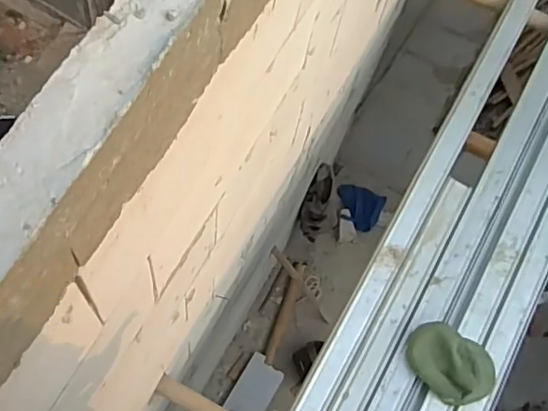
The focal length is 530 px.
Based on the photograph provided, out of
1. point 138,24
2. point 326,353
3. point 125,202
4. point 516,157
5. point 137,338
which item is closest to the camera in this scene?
point 138,24

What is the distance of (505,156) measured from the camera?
1.967 m

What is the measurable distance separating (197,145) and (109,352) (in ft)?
1.144

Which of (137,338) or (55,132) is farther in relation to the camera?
(137,338)

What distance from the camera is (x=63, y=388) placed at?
0.640 metres

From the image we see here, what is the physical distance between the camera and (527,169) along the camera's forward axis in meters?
1.938

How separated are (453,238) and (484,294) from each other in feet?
0.637

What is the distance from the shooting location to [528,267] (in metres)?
1.774

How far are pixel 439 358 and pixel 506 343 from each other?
255 mm

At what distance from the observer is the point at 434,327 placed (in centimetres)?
155.1

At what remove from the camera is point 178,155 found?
655mm

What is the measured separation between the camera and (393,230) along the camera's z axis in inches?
69.20

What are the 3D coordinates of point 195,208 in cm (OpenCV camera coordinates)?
(-13.9, 0.8, 91.0)

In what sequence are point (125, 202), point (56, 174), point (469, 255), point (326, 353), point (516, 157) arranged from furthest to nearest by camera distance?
1. point (516, 157)
2. point (469, 255)
3. point (326, 353)
4. point (125, 202)
5. point (56, 174)

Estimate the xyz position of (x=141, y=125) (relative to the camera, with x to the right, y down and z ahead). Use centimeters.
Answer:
(-12.9, -7.4, 50.5)

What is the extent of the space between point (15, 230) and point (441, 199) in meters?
1.606

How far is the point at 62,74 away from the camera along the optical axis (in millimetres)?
465

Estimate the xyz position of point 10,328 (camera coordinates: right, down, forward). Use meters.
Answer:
(-0.229, 0.105, 0.419)

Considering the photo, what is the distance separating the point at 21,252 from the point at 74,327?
0.231m

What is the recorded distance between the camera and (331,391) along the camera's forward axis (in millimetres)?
1457

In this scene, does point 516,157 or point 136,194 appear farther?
point 516,157

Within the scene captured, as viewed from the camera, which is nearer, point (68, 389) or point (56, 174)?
point (56, 174)

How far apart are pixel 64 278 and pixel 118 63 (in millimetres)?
206
